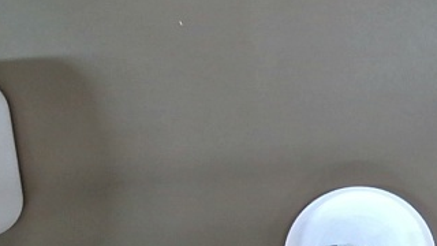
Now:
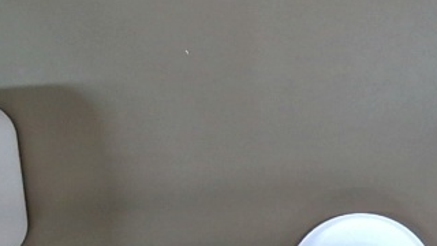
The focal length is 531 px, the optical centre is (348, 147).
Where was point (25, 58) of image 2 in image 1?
[15, 30]
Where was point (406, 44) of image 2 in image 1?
[405, 14]
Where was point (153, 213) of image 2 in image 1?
[149, 188]
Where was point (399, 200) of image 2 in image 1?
[398, 173]
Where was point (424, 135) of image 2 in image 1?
[422, 108]
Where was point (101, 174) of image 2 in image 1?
[96, 148]
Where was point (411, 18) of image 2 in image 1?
out of view
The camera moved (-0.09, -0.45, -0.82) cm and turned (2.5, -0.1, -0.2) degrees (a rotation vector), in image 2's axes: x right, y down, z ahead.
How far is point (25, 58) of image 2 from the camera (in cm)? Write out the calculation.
Match in image 1: (15, 30)
Lens distortion: small
Without the rotation = (15, 30) rotated by (-2.5, 0.1, 0.2) degrees = (20, 53)
Parallax in x = 20 − 25 = -5 px, too small to triangulate
Estimated depth ≈ 65.6 cm
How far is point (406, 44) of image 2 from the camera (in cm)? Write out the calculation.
Match in image 1: (405, 14)
Lens distortion: small
Without the rotation = (405, 14) rotated by (-2.5, 0.1, 0.2) degrees = (406, 39)
Parallax in y = 39 − 44 = -5 px, too small to triangulate
Estimated depth ≈ 63.8 cm
